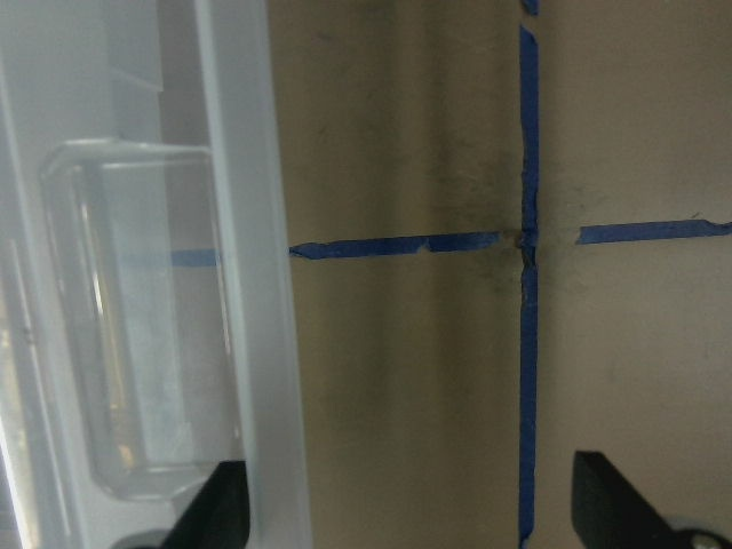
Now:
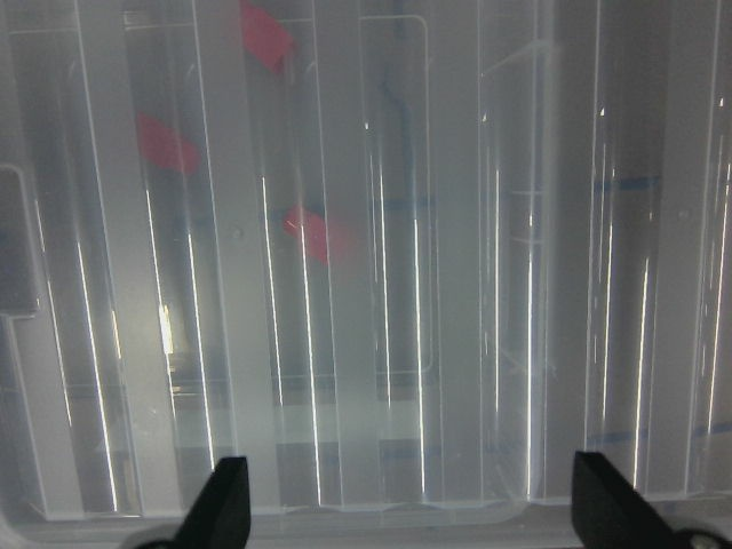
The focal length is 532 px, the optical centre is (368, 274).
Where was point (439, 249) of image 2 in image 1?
out of view
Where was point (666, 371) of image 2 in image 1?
out of view
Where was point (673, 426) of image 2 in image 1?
out of view
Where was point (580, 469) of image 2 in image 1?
on the gripper
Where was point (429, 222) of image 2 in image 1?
out of view
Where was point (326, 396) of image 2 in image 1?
out of view
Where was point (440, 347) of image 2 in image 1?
out of view
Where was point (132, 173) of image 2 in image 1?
out of view
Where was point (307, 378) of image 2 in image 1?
out of view
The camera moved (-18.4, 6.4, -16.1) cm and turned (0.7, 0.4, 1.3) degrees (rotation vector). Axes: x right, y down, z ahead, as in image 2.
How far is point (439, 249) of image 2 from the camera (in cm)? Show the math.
Match in image 1: out of view, so can't triangulate
Depth by eye ≈ 29.5 cm
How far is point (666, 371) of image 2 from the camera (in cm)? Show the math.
Match in image 1: out of view, so can't triangulate
Depth by eye ≈ 30.7 cm
